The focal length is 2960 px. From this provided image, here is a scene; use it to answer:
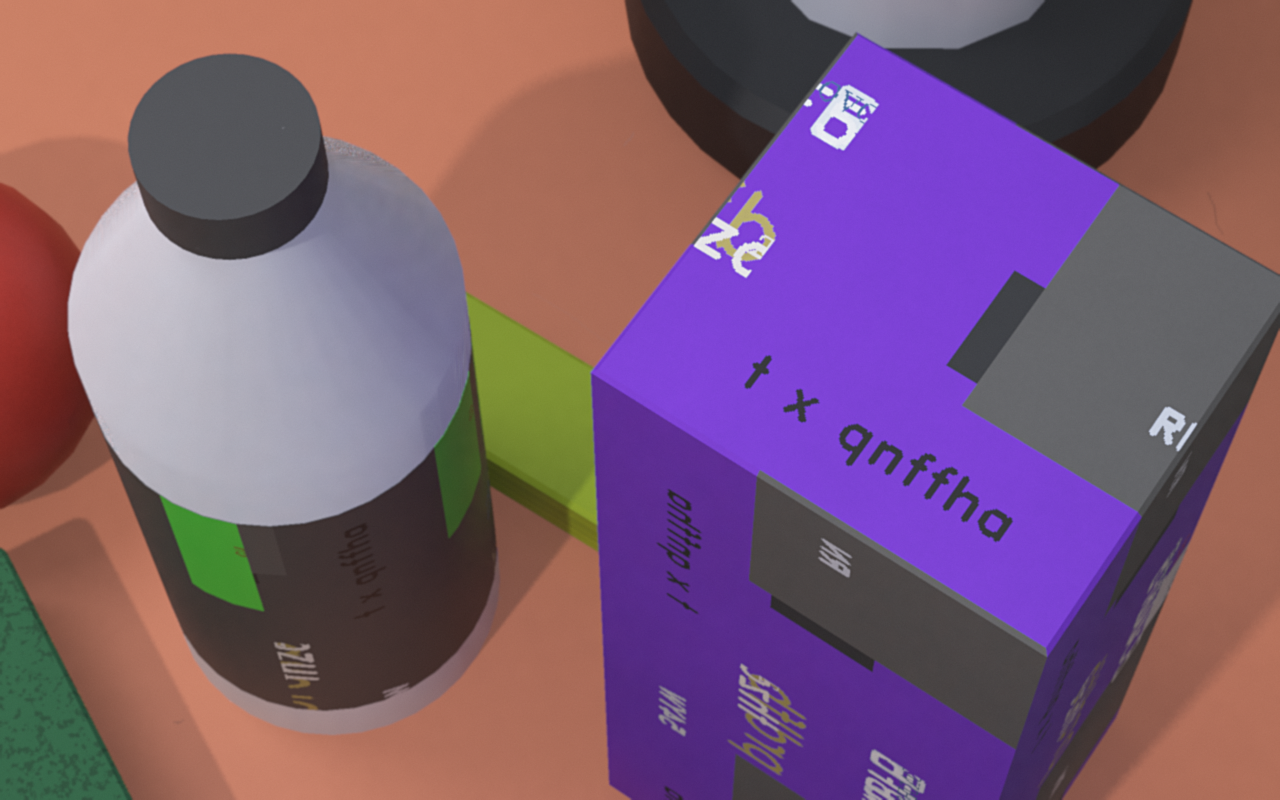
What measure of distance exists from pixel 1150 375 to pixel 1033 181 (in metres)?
0.036

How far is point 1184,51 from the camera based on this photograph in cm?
68.1

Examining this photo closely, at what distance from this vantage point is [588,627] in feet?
2.035

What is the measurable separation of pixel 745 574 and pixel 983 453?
0.051m

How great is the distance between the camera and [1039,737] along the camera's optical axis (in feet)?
1.553

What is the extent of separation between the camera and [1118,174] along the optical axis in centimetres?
66.7

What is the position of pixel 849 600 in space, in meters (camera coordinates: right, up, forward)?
(0.031, -0.030, 0.441)

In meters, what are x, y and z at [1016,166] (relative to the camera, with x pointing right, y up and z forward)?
(0.057, 0.035, 0.446)

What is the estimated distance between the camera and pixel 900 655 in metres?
0.446

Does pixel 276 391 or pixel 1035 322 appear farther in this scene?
pixel 276 391

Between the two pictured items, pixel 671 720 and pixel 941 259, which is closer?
pixel 941 259

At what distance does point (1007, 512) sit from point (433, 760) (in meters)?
0.217

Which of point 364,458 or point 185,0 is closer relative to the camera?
point 364,458

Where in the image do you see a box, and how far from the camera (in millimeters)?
(907, 457), 425 millimeters

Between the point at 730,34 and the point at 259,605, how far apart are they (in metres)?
0.176

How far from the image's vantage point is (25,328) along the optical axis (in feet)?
1.921

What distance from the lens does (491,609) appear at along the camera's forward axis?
615mm

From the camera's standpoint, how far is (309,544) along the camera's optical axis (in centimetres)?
52.0
